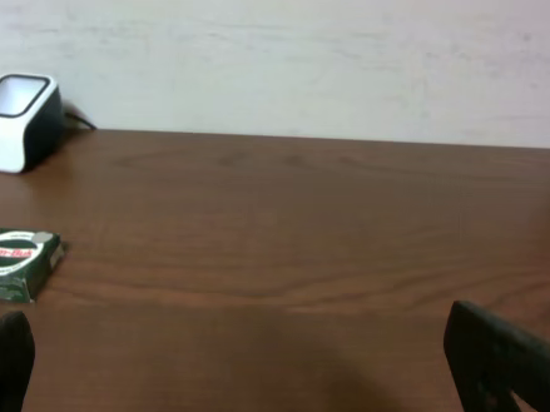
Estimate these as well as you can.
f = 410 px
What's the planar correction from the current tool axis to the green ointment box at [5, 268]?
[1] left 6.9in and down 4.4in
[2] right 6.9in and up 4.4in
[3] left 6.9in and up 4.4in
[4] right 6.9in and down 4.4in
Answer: [1]
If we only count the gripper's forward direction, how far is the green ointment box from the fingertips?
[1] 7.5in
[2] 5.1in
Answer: [1]
